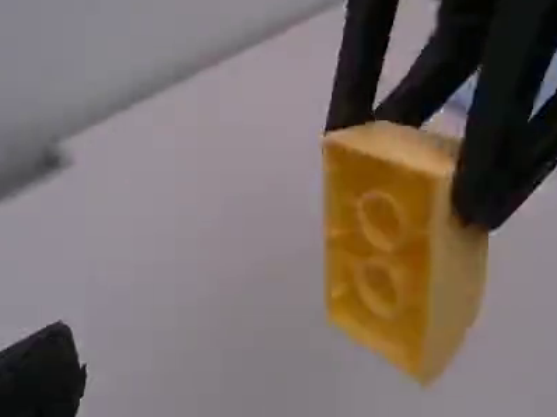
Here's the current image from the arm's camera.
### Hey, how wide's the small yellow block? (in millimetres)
Close to 35 mm.

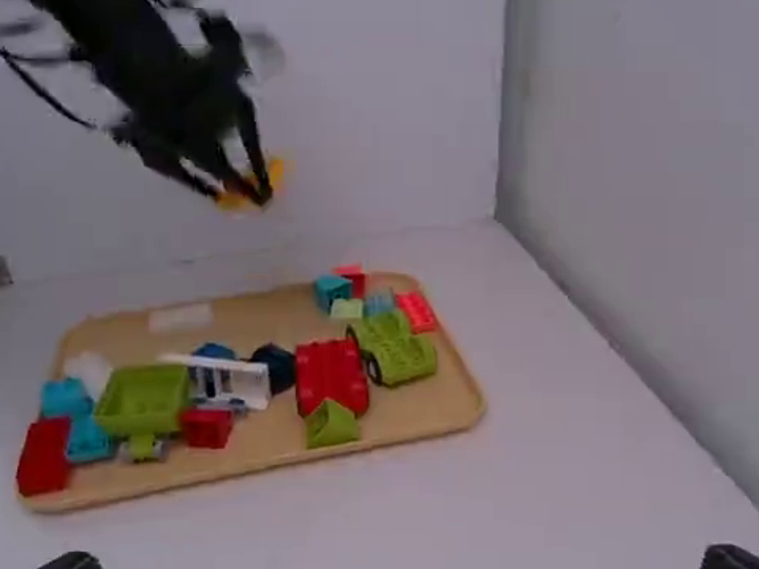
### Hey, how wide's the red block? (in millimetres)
Close to 35 mm.

